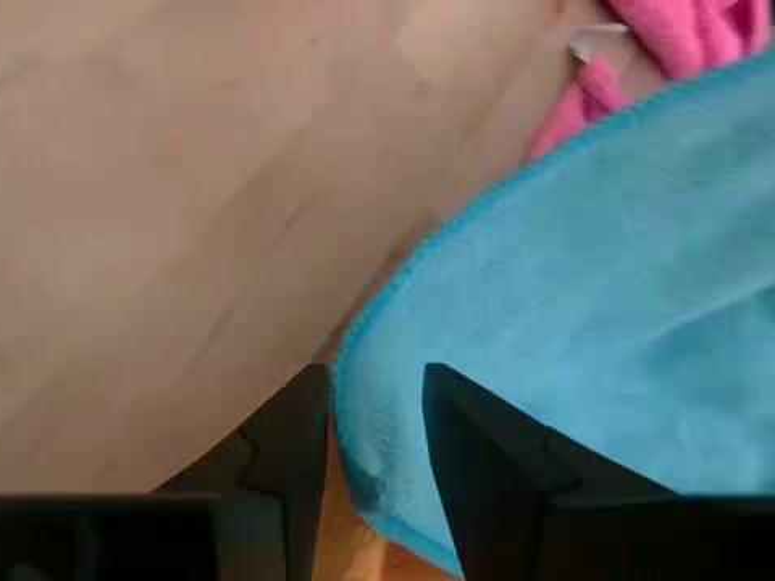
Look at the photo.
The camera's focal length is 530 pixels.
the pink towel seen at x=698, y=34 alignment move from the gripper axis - 18.3 centimetres to the right / 8.8 centimetres up
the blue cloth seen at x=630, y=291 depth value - 15.3 centimetres
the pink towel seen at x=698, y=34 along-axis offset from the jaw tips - 21.2 centimetres
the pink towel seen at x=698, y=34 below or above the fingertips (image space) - above
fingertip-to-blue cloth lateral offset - 7.6 centimetres to the right
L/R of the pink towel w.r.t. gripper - right
